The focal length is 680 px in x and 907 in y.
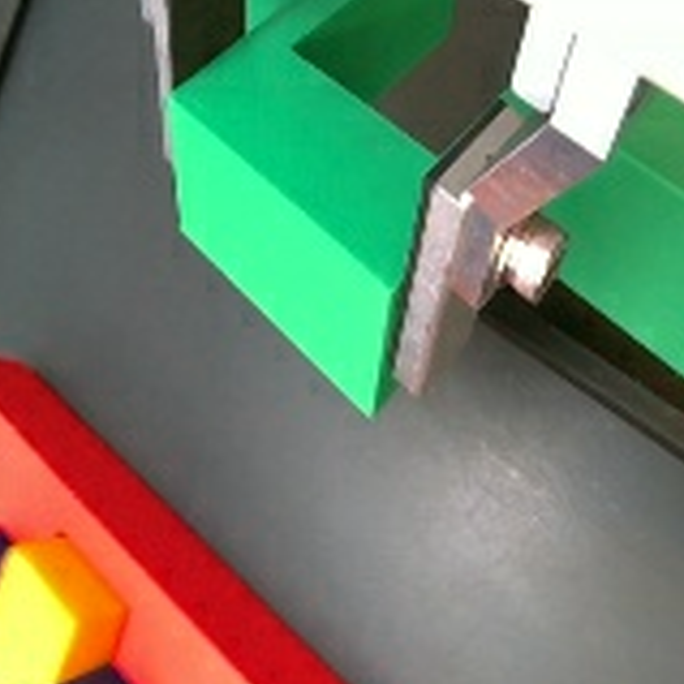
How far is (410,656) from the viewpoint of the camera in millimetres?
262

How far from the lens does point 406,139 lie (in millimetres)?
149

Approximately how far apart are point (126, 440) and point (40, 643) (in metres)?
0.102

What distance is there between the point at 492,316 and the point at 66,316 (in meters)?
0.221

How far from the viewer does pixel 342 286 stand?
0.448 feet

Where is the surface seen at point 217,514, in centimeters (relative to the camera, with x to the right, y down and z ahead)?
(-5.6, 5.8, 29.5)

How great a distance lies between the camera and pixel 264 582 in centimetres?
28.5

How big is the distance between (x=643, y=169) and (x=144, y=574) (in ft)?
0.620

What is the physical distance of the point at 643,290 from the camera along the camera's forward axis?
0.163 metres

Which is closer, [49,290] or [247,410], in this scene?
[247,410]

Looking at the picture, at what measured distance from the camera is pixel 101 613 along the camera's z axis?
0.232 m

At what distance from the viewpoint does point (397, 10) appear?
19.3 cm

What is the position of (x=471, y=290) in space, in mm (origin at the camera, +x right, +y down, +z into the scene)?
(22, -7, 118)

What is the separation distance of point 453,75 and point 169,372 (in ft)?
0.516

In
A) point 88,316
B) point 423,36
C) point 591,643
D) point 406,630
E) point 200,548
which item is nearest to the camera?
point 423,36

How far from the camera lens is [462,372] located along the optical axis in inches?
10.46

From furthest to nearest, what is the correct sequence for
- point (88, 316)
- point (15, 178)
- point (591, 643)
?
point (15, 178)
point (88, 316)
point (591, 643)

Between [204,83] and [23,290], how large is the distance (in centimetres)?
23.8

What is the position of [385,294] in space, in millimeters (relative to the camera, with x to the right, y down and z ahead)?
(8, -7, 129)

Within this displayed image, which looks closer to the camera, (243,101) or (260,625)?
(243,101)

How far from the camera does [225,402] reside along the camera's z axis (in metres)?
0.298

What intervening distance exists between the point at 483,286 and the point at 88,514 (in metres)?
0.193
